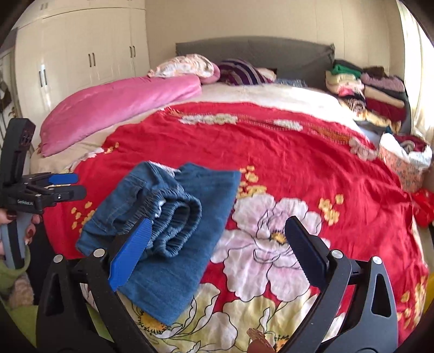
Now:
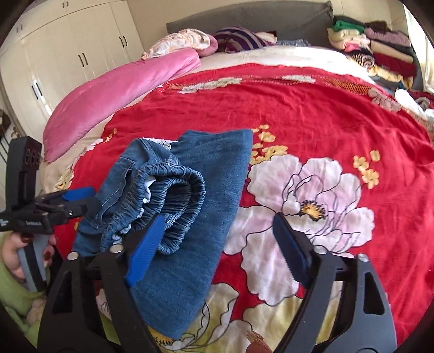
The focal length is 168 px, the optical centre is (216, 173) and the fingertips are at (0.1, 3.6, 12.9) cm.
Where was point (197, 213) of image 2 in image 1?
[194, 229]
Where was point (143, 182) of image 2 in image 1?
[158, 201]
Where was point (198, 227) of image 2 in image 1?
[193, 240]
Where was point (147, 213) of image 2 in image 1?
[156, 224]
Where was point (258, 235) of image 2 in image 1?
[237, 250]
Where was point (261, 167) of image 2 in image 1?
[244, 201]
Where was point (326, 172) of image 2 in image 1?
[294, 210]
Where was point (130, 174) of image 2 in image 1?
[141, 192]
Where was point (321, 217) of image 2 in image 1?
[286, 242]
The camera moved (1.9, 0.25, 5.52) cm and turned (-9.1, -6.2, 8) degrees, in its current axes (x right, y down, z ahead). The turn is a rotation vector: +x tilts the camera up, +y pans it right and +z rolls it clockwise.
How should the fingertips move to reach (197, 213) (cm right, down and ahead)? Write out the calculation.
Match in image 1: (194, 229)
Lens distortion: small
With the camera's turn undone = (194, 229) rotated by (9.1, 6.2, -8) degrees = (219, 202)
Disparity in x = 219 - 197 = 22 px
Pixels from centre = 219 - 216 = 3 px
Depth = (focal length · move right - pixels from centre · move ahead) / disparity = (168 · 1.9 - 3 · 5.52) / 22 = (319.2 - 16.56) / 22 = 302.64 / 22 = 13.8 cm
Right of the camera = (x - centre x) · depth / focal length = (197 - 216) · 13.8 / 168 = -1.6 cm
Down from the camera = (y - centre y) · depth / focal length = (213 - 173) · 13.8 / 168 = 3.3 cm
From the fingertips = (right, down, depth) - fingertips = (-1.6, 3.3, 13.8) - (0.1, 3.6, 12.9) = (-1.7, -0.3, 0.9) cm
If I closed now, would that point be between the fingertips? maybe
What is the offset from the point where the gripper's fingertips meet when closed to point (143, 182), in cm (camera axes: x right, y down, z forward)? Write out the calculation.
Match in image 1: (158, 201)
Lens distortion: small
With the camera's turn undone = (158, 201) rotated by (9.1, 6.2, -8) degrees = (181, 180)
Disparity in x = 181 - 143 = 38 px
Pixels from centre = 181 - 216 = -35 px
Depth = (focal length · move right - pixels from centre · move ahead) / disparity = (168 · 1.9 - (-35) · 5.52) / 38 = (319.2 - (-193.2)) / 38 = 512.4 / 38 = 13.5 cm
Right of the camera ≈ -6.3 cm
Down from the camera ≈ 0.8 cm
From the fingertips = (right, down, depth) - fingertips = (-6.3, 0.8, 13.5) - (0.1, 3.6, 12.9) = (-6.4, -2.8, 0.6) cm
If I closed now, would that point be between the fingertips? no
